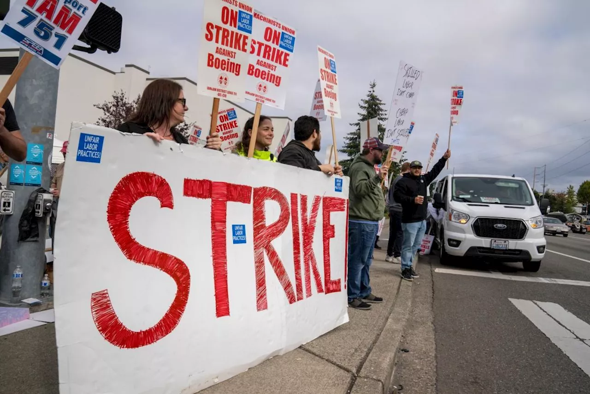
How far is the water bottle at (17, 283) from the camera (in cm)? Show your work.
Endpoints: (18, 265), (15, 302)
Real span ~ 36.3 cm
Span in the image = sqrt((18 - 15)**2 + (302 - 265)**2) = 37 px
Focal length ~ 420 px
Depth = focal length * real span / span in the image = 420 * 36.3 / 37 = 412.1 cm
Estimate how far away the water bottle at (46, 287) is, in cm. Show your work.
Endpoints: (46, 273), (45, 297)
Real span ~ 25.4 cm
Span in the image = sqrt((46 - 45)**2 + (297 - 273)**2) = 24 px
Depth = focal length * real span / span in the image = 420 * 25.4 / 24 = 444.5 cm
